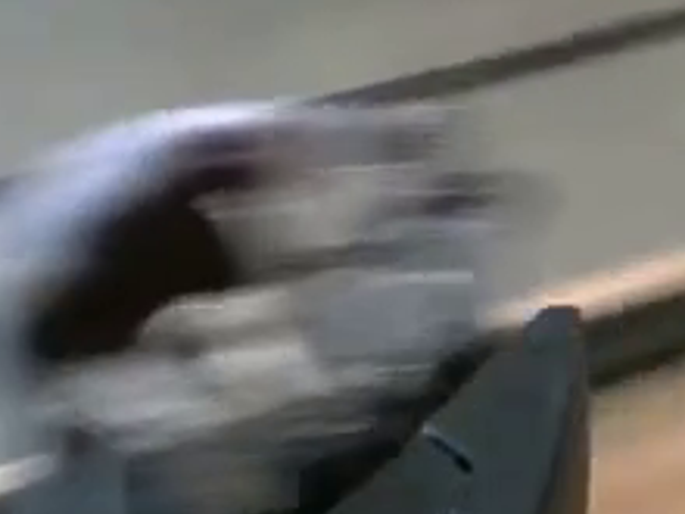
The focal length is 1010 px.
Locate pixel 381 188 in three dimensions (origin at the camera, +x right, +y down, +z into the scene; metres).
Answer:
(0.009, -0.014, 0.210)

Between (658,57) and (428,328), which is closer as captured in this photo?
(428,328)

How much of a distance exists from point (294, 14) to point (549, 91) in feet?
1.63

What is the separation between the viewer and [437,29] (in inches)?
68.23

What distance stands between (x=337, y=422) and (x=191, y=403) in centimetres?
3.1

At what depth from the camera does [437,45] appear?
1.71 meters

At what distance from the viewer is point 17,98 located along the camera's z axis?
1814 mm

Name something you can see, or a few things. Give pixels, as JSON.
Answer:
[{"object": "cup", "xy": [185, 334]}]

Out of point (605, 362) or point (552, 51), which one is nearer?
point (605, 362)

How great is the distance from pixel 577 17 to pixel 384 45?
337mm

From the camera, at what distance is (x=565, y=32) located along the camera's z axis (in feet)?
5.49

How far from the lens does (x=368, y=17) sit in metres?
1.79

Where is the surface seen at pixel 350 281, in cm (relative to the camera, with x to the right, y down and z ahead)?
(0.2, 0.5, 20.4)

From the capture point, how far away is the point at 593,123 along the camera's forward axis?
1.54m

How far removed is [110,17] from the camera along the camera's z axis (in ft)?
6.30

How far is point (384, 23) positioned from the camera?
1.77 meters

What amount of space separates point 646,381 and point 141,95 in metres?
1.55
